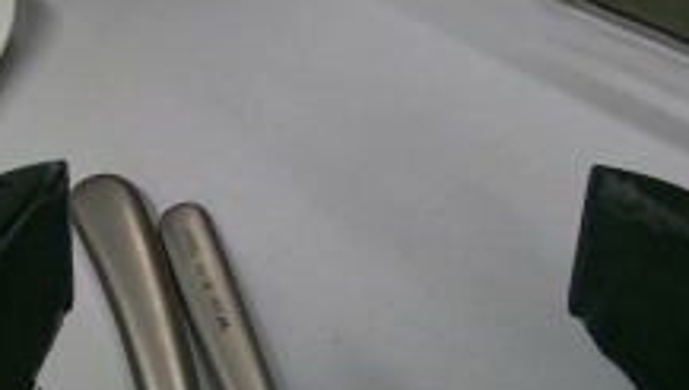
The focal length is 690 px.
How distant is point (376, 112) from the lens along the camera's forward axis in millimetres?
184

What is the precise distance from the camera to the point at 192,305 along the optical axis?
5.88 inches

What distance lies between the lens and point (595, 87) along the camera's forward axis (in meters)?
0.18

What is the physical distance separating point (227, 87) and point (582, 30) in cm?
10.0

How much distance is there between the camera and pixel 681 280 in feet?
0.27

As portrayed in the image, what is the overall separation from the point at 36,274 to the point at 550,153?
0.13 metres

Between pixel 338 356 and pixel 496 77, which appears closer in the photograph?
pixel 338 356

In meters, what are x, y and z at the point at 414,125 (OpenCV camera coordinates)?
(0.017, -0.018, 0.181)

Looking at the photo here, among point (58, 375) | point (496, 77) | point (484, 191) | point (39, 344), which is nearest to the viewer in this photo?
point (39, 344)

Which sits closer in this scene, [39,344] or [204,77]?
[39,344]

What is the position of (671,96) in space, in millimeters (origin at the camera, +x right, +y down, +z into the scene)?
(80, -25, 181)

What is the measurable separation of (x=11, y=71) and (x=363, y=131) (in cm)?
11.4

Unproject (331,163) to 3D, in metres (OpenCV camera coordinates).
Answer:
(-0.004, -0.008, 0.175)

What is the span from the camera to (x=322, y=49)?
20.0 cm

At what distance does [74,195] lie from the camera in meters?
0.17

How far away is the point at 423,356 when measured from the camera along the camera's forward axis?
14.5cm

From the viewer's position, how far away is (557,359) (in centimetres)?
14.3

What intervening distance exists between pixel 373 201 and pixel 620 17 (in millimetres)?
92

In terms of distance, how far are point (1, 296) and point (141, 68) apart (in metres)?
0.14

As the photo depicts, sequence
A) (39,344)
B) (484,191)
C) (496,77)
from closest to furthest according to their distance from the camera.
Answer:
(39,344), (484,191), (496,77)

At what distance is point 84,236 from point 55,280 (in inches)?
3.31

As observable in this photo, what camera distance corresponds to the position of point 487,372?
14.2 cm

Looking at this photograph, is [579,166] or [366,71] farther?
[366,71]
